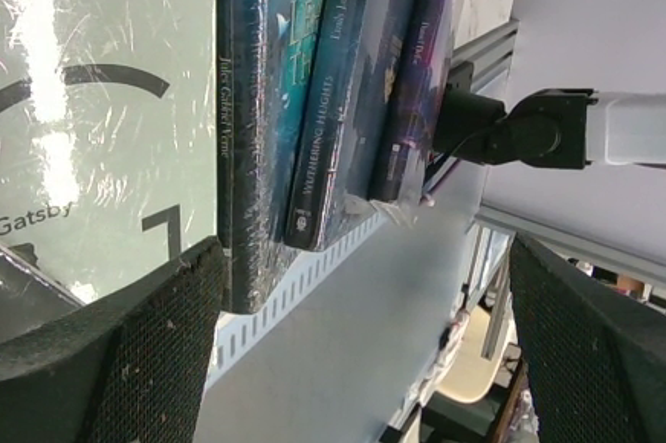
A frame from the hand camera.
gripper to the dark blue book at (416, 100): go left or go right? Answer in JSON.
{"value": "right"}

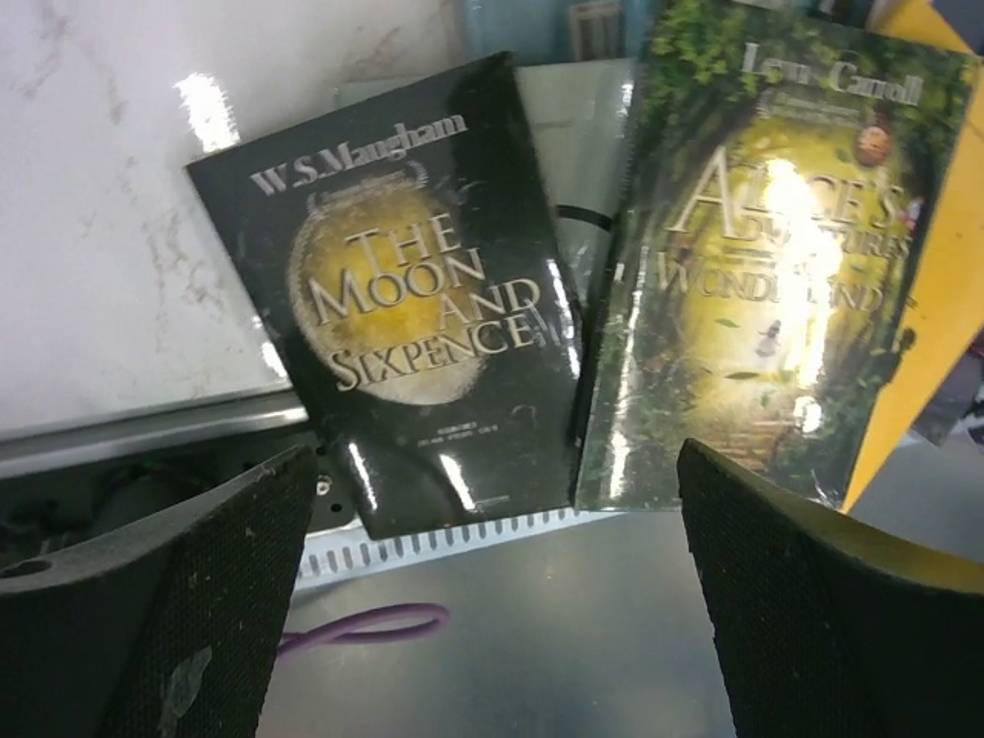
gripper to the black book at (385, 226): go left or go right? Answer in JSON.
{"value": "left"}

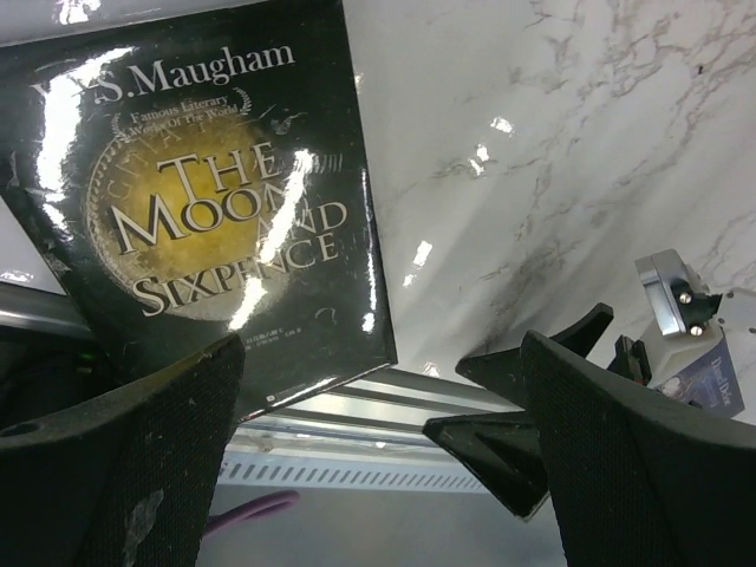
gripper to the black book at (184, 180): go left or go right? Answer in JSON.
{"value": "left"}

